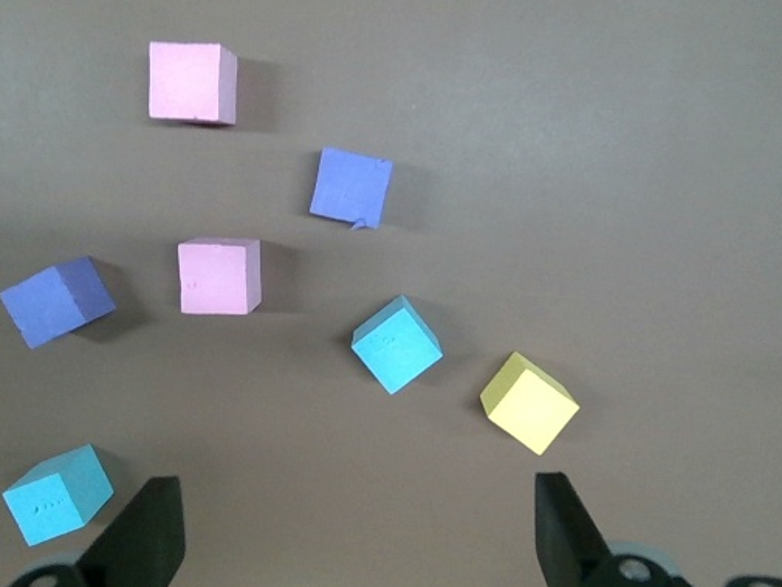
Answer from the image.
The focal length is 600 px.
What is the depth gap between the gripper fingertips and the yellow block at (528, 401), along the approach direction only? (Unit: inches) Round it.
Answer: About 15 in.
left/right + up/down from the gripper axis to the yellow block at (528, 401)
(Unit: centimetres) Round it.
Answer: Right by 13 cm, then down by 11 cm.
